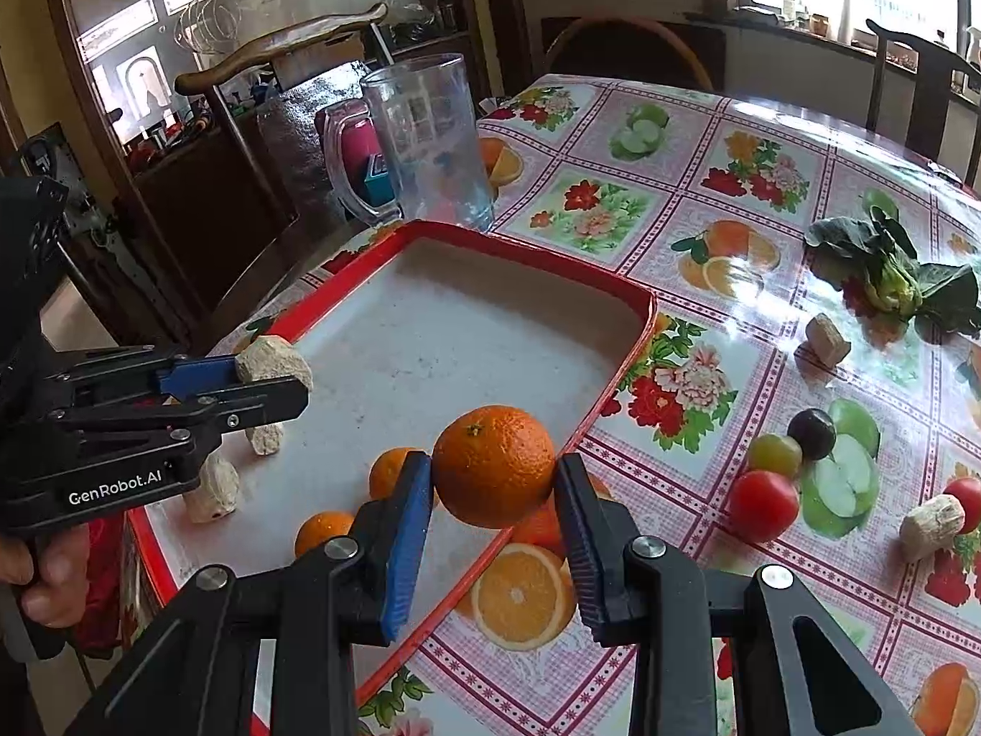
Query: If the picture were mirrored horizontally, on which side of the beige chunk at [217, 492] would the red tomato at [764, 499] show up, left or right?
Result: Left.
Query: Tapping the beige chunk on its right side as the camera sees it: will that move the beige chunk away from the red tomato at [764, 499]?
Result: Yes.
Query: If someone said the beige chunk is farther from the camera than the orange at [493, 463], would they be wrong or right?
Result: Right.
